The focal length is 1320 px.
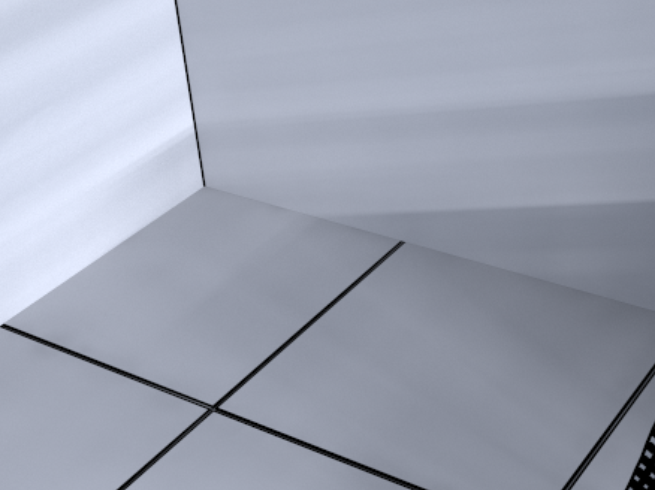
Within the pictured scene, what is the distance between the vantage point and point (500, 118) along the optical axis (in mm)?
2364

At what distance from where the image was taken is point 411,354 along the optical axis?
233cm

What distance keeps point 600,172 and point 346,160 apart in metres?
0.56

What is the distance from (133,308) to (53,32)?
55 cm

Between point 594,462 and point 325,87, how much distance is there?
36.6 inches

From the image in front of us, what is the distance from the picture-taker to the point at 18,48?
2.40 metres

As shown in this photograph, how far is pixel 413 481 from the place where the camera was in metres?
2.06

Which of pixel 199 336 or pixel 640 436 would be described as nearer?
pixel 640 436

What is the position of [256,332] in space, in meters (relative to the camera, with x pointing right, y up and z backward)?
(-0.13, -0.16, -2.44)

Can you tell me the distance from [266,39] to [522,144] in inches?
22.9

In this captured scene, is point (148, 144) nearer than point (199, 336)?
No

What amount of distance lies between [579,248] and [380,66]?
502 millimetres

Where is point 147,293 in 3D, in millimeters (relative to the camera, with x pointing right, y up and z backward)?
(-348, -92, -2588)

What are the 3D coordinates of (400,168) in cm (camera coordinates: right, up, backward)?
(14, 15, -257)

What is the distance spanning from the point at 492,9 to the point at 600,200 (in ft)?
1.28

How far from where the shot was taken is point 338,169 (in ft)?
8.75

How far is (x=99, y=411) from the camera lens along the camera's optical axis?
2287mm

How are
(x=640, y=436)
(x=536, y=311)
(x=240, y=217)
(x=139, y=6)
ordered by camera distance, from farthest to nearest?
1. (x=240, y=217)
2. (x=139, y=6)
3. (x=536, y=311)
4. (x=640, y=436)

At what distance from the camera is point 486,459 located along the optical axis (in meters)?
2.08

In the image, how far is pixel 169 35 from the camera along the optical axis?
107 inches

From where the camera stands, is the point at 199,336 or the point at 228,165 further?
the point at 228,165

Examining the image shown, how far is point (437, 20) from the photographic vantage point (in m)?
2.34

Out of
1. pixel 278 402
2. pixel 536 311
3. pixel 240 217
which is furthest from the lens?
pixel 240 217
